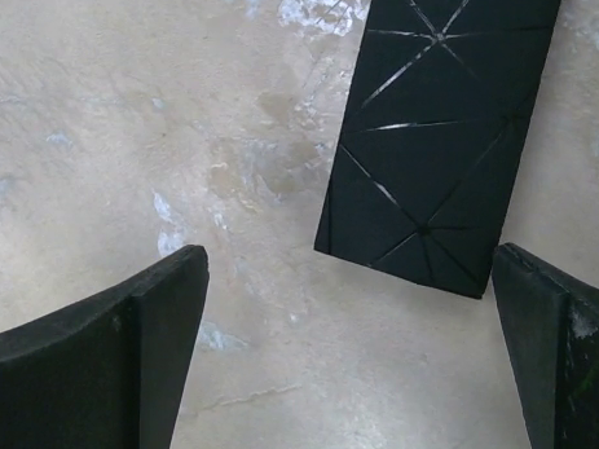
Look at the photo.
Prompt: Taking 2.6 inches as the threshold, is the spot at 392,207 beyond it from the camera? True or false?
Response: True.

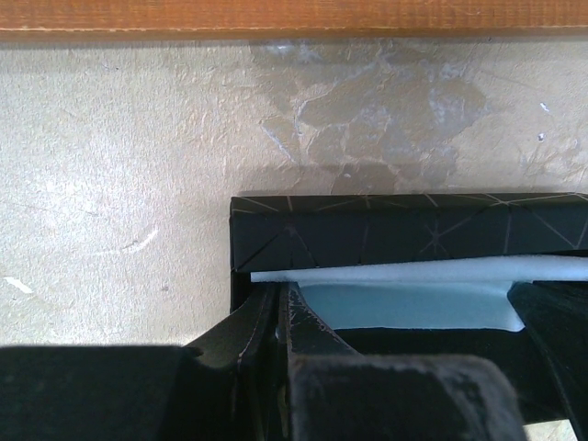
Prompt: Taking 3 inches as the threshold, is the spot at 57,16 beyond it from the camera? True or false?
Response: True.

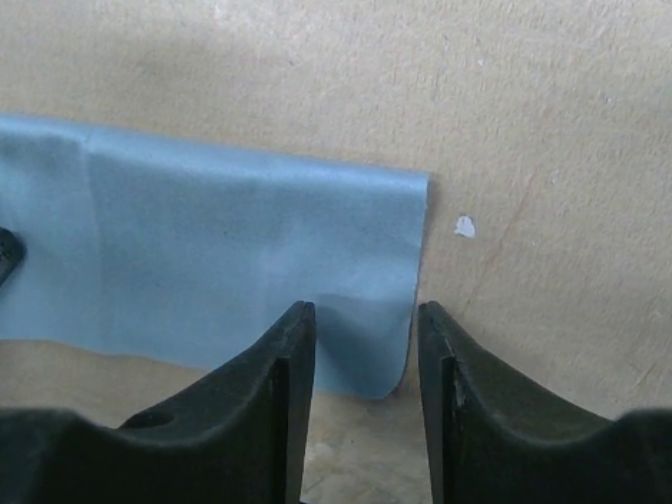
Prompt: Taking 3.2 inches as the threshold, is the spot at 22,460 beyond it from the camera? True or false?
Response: False.

